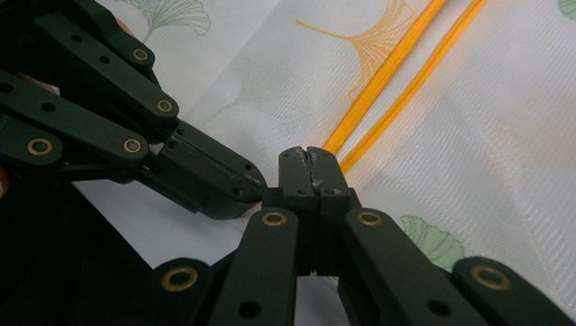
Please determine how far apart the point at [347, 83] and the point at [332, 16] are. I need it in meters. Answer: 0.045 meters
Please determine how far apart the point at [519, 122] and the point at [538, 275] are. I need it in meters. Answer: 0.059 meters
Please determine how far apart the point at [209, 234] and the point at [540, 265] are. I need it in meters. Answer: 0.123 meters
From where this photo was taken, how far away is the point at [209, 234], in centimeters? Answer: 12.8 centimeters
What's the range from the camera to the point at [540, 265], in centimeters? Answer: 10.0 centimeters
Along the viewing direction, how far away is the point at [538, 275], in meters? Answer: 0.100 meters
